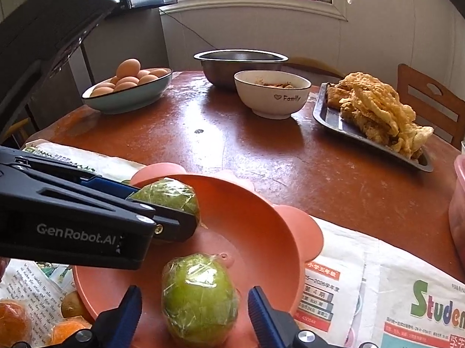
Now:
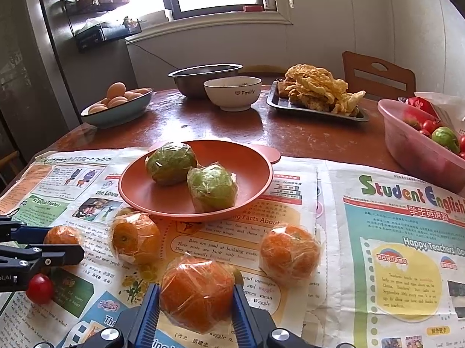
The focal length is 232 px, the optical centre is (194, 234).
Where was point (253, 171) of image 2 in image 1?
[277, 263]
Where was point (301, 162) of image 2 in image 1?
[347, 238]
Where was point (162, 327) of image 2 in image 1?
out of view
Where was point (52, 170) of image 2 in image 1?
hidden
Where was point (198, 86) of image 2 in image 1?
[229, 76]
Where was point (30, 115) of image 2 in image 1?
[44, 83]
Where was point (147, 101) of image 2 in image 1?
[163, 85]
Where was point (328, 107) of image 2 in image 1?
[389, 139]
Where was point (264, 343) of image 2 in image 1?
on the gripper
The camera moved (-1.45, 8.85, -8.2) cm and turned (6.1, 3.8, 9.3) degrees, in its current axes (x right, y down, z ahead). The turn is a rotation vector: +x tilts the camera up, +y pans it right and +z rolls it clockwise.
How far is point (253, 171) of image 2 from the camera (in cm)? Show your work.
Same point in image 1: (277, 263)
Lens distortion: small
Corrected for the turn = (277, 263) rotated by (-6.1, -3.8, -9.3) degrees = (267, 275)
Disparity in y = 275 - 171 = 104 px
Pixels from centre = 275 - 234 = 41 px
Depth = (focal length * move down - pixels from centre * move ahead) / disparity = (232 * 8.85 - 41 * (-8.2)) / 104 = (2053.2 - (-336.2)) / 104 = 2389.4 / 104 = 23.0 cm
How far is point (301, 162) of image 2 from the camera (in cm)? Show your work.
Same point in image 1: (347, 238)
Lens distortion: too large to triangulate
Depth: about 24.8 cm
